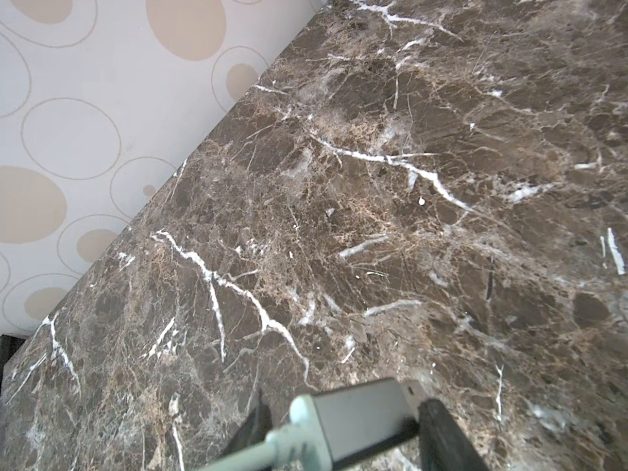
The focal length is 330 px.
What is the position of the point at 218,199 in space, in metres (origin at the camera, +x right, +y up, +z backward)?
(-0.110, 0.040, -0.401)

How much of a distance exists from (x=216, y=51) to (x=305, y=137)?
0.859 feet

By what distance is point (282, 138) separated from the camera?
386mm

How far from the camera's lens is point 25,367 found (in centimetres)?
46.2

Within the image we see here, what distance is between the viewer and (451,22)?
0.319 meters

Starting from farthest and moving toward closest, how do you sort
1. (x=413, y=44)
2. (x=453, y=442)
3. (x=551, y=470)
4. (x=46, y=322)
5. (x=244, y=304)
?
(x=46, y=322) > (x=413, y=44) > (x=244, y=304) > (x=551, y=470) > (x=453, y=442)

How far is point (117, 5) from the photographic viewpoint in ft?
1.432

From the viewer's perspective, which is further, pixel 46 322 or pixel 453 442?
pixel 46 322

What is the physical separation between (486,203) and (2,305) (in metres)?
0.658

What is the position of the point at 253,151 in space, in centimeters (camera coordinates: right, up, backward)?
(-7.2, 9.7, -40.9)

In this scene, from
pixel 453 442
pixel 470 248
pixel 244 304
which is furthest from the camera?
pixel 244 304

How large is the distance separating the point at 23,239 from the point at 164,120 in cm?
24.6

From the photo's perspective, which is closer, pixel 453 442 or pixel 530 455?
pixel 453 442

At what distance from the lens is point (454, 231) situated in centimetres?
21.8

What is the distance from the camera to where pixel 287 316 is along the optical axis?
0.266m

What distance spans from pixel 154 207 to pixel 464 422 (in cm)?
45.1

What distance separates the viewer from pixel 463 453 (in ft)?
0.225

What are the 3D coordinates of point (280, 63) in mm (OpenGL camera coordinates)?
(-45, 235, -480)

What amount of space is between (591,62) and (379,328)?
236 millimetres

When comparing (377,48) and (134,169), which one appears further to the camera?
(134,169)

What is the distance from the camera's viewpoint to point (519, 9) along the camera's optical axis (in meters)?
0.276

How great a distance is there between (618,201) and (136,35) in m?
0.551

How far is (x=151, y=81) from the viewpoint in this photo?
0.492 metres
